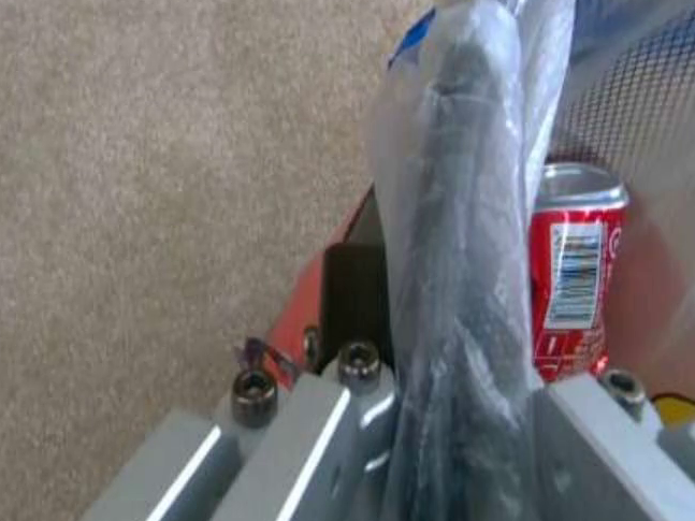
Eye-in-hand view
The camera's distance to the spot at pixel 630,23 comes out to 18.2 cm.
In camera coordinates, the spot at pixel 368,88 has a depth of 47.3 cm.
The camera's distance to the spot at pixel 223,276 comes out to 37.4 cm.
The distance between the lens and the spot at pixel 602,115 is 19.7 cm.
